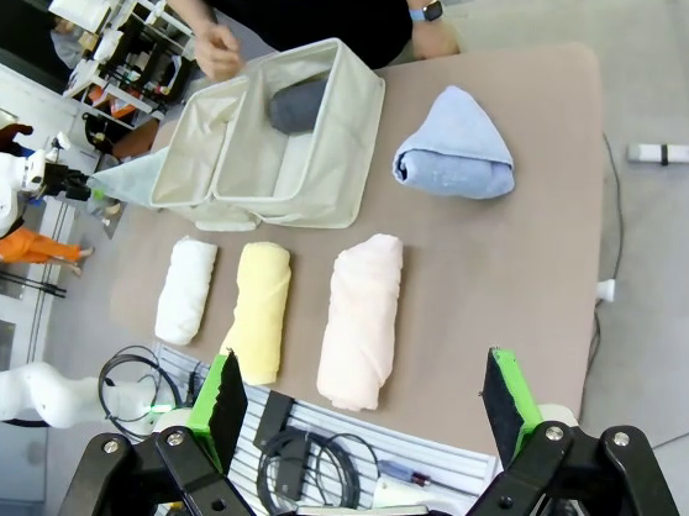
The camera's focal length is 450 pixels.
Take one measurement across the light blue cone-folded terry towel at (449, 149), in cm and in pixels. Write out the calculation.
Physical span ≈ 14.2 cm
Opposite edges: (419, 127), (506, 192)
Span in pixels = √((506 − 419)² + (192 − 127)²) = 109 px
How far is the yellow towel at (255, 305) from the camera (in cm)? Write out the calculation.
Physical span ≈ 23.2 cm
Opposite edges: (247, 383), (263, 241)
Span in pixels = √((263 − 247)² + (383 − 241)²) = 143 px
Depth = focal length × physical span ÷ span in pixels = 450 × 23.2 ÷ 143 = 73.0 cm
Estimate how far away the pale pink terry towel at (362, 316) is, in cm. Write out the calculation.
Physical span ≈ 23.5 cm
Opposite edges: (349, 408), (374, 236)
Span in pixels = √((374 − 349)² + (408 − 236)²) = 174 px
Depth = focal length × physical span ÷ span in pixels = 450 × 23.5 ÷ 174 = 60.8 cm
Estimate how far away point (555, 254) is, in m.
0.535
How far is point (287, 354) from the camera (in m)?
0.717
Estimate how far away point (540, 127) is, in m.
0.595
